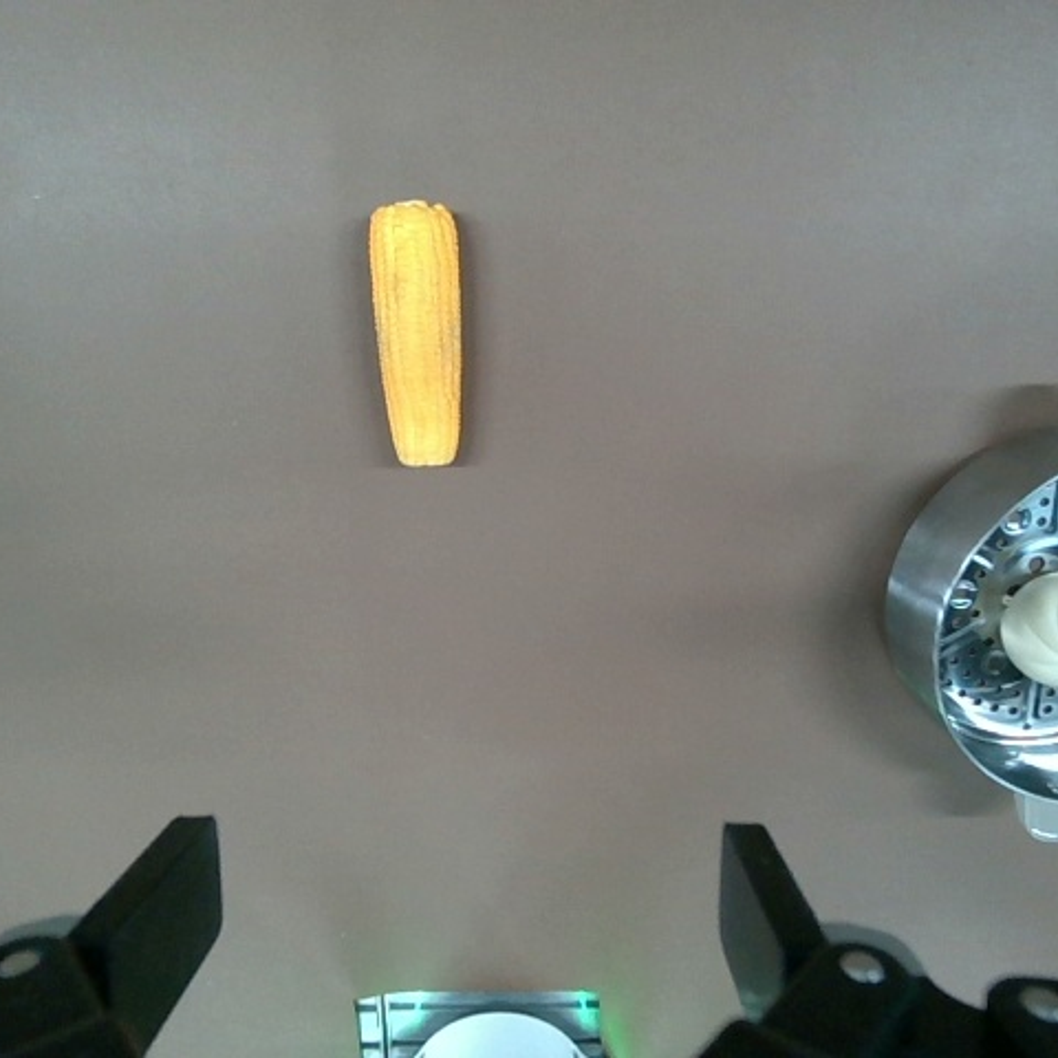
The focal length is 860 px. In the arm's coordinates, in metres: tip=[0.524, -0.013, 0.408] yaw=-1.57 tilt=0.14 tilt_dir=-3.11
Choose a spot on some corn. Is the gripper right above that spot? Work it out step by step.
Corn: pixel (419, 331)
Where the gripper would land: (508, 465)
Error right in the picture ≈ -0.049 m
Error up in the picture ≈ 0.088 m
Picture right, in the arm's axes = (cos(yaw), sin(yaw)) = (cos(-1.57), sin(-1.57)) = (0.001, -1.000)
Picture up, in the arm's axes = (-sin(yaw), cos(yaw)) = (1.000, 0.001)
Move = error right × picture right + error up × picture up = -0.049 × (0.001, -1.000) + 0.088 × (1.000, 0.001) = (0.088, 0.049) m
Goal = tip + move = (0.524, -0.013) + (0.088, 0.049) = (0.612, 0.036) m
Distance to move = √(0.088² + 0.049²) = 0.101 m
Lined up (within 0.02 m)? 0.101 ≥ 0.02, so no
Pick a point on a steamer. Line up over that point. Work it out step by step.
Steamer: pixel (953, 578)
Where the gripper would land: (508, 465)
Error right in the picture ≈ 0.264 m
Error up in the picture ≈ -0.057 m
Picture right, in the arm's axes = (cos(yaw), sin(yaw)) = (cos(-1.57), sin(-1.57)) = (0.001, -1.000)
Picture up, in the arm's axes = (-sin(yaw), cos(yaw)) = (1.000, 0.001)
Move = error right × picture right + error up × picture up = 0.264 × (0.001, -1.000) + (-0.057) × (1.000, 0.001) = (-0.057, -0.264) m
Goal = tip + move = (0.524, -0.013) + (-0.057, -0.264) = (0.467, -0.277) m
Distance to move = √((-0.057)² + (-0.264)²) = 0.270 m
Lined up before moving (within 0.02 m)? 0.270 ≥ 0.02, so no
